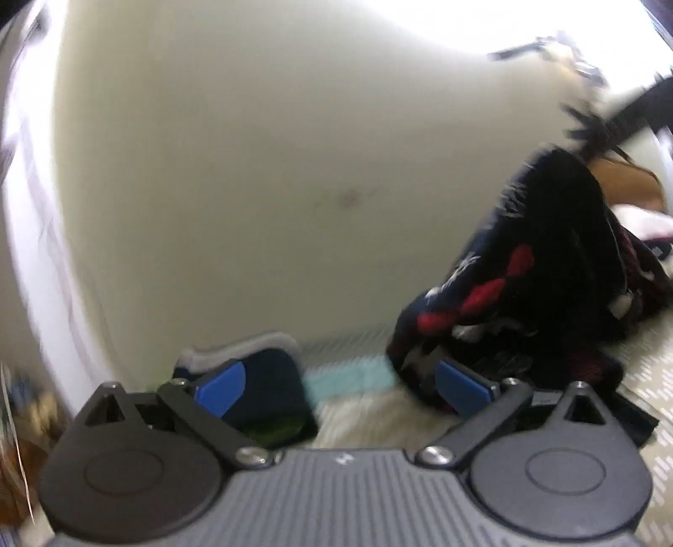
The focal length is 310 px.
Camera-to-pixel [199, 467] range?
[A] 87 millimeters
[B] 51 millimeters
B
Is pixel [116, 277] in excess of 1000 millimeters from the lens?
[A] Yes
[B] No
B
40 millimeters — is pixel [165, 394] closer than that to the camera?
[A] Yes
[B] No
B
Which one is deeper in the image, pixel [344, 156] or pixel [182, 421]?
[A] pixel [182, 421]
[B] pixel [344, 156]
B
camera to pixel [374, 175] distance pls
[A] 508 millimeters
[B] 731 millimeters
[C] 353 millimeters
A
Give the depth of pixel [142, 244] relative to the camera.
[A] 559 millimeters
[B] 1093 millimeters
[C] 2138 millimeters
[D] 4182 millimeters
A
